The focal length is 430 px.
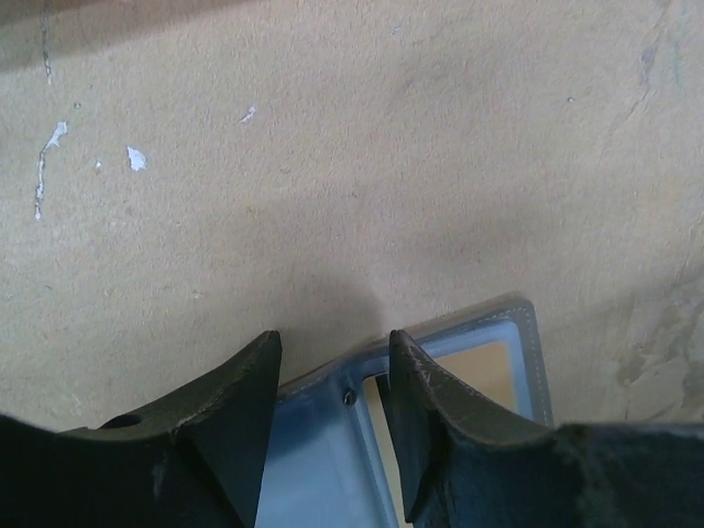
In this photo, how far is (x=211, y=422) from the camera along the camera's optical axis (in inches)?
2.91

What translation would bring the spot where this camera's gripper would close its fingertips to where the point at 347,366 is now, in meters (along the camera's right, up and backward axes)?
(0.004, -0.011, -0.007)

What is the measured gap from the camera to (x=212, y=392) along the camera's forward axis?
3.51 inches

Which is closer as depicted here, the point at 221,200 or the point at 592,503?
the point at 592,503

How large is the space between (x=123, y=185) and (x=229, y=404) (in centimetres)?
8.4

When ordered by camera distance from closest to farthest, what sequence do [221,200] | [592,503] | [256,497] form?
[592,503] → [256,497] → [221,200]

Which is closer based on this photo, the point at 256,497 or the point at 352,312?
the point at 256,497

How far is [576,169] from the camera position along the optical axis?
165mm

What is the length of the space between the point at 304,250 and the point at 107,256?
0.062m

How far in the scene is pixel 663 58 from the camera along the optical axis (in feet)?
0.535

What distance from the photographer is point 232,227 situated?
0.141 metres

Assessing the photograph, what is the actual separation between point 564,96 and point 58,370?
200 mm

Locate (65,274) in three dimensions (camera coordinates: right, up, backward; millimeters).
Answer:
(-91, -2, -132)

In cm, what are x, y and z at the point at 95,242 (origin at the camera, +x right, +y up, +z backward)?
(-8.2, 0.8, -13.2)

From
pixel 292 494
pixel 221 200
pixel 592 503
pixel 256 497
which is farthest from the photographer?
pixel 292 494

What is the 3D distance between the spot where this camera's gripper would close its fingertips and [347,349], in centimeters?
1.3

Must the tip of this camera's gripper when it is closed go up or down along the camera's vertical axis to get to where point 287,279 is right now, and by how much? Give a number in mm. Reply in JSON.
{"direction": "up", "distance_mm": 21}

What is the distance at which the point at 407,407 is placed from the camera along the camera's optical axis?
0.099 m

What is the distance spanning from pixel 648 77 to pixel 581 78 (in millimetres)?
30

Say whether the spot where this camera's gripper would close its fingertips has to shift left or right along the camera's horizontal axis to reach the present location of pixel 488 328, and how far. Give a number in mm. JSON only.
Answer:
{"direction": "right", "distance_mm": 59}

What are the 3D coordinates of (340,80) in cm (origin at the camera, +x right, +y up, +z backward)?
(-0.6, 6.1, -13.8)

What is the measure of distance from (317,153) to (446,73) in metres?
0.052

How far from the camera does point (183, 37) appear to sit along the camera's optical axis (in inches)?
4.95

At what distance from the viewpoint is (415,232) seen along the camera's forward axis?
0.155 m

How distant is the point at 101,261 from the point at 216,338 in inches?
1.71

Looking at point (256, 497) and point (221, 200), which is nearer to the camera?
point (256, 497)

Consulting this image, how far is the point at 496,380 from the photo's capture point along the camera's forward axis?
0.171m
